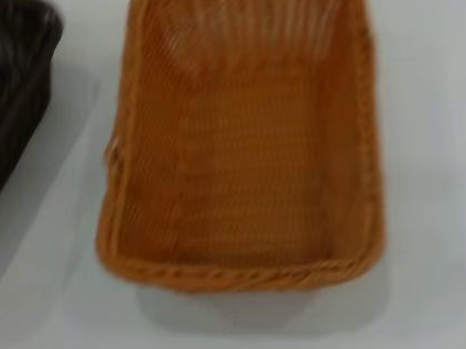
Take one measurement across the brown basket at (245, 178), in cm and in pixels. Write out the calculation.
True size: about 18.8 cm
Opposite edges: (115, 131), (376, 124)
Apparent size = sqrt((376 - 115)^2 + (131 - 124)^2) = 261 px
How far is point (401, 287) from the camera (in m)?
0.490
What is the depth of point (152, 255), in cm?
50.1
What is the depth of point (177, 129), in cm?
57.5
